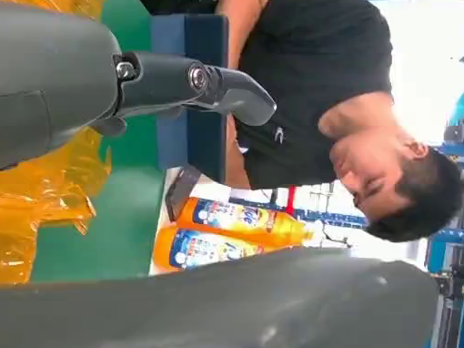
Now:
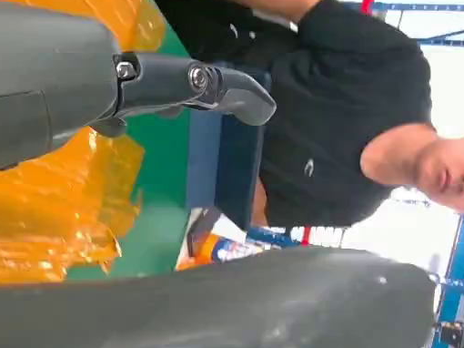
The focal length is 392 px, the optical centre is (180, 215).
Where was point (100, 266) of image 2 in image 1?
[74, 226]
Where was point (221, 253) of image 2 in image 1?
[202, 214]
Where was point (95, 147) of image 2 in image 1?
hidden
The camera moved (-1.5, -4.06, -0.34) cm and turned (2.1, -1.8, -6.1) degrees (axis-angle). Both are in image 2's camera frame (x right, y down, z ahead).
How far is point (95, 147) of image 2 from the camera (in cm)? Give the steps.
Match in image 1: hidden, so can't triangulate
Depth: about 39.2 cm
